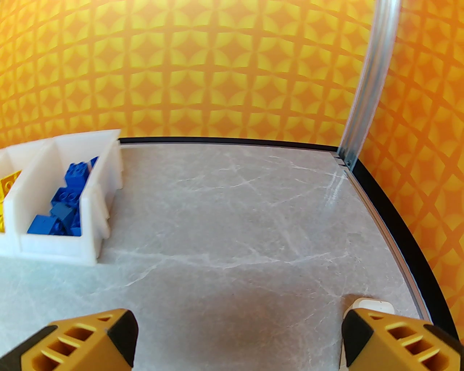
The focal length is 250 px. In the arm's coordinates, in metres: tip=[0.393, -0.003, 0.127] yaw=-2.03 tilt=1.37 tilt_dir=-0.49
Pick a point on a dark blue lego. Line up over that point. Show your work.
Dark blue lego: at (65, 213)
Going straight down, the gripper lands at: (218, 368)
Gap right in the image ≈ -0.188 m
Gap up in the image ≈ 0.129 m
Image right, in the arm's axes = (cos(yaw), sin(yaw)) = (cos(-2.03), sin(-2.03)) = (-0.443, -0.896)
Image up, in the arm's axes = (-sin(yaw), cos(yaw)) = (0.896, -0.443)
Move = gap right · image right + gap up · image up = -0.188 · (-0.443, -0.896) + 0.129 · (0.896, -0.443) = (0.199, 0.111) m
New position = tip + move = (0.393, -0.003) + (0.199, 0.111) = (0.592, 0.108) m
Distance to move = √(0.199² + 0.111²) = 0.228 m
Lined up before the move (within 0.02 m)? 0.228 ≥ 0.02, so no
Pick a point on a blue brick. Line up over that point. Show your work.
Blue brick: at (76, 175)
Going straight down, the gripper lands at: (218, 368)
Gap right in the image ≈ -0.202 m
Gap up in the image ≈ 0.189 m
Image right, in the arm's axes = (cos(yaw), sin(yaw)) = (cos(-2.03), sin(-2.03)) = (-0.443, -0.896)
Image up, in the arm's axes = (-sin(yaw), cos(yaw)) = (0.896, -0.443)
Move = gap right · image right + gap up · image up = -0.202 · (-0.443, -0.896) + 0.189 · (0.896, -0.443) = (0.259, 0.097) m
New position = tip + move = (0.393, -0.003) + (0.259, 0.097) = (0.652, 0.094) m
Distance to move = √(0.259² + 0.097²) = 0.277 m
Lined up before the move (within 0.02 m)? 0.277 ≥ 0.02, so no
